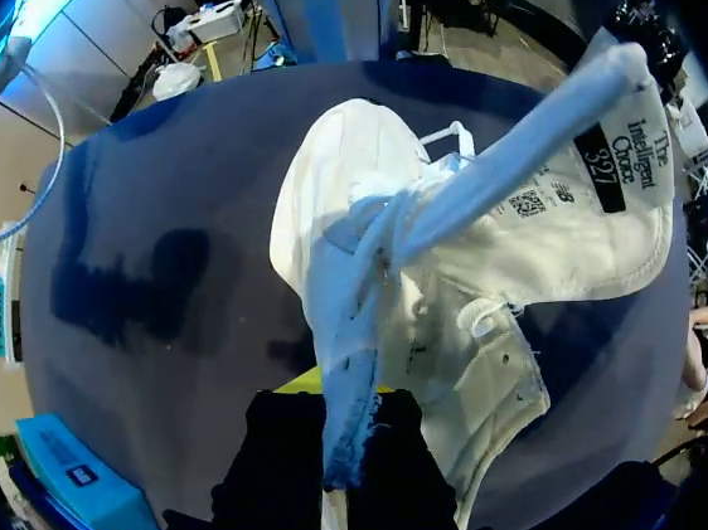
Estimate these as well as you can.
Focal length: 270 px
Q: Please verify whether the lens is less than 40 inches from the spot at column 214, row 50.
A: no
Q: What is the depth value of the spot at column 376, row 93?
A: around 9.9 inches
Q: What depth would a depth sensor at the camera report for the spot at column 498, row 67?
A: around 43.3 inches
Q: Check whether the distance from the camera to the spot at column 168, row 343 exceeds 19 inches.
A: no
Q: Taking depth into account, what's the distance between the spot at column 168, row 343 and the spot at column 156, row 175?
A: around 8.4 inches
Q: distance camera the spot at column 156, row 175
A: around 10.3 inches
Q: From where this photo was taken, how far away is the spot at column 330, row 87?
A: around 10.2 inches
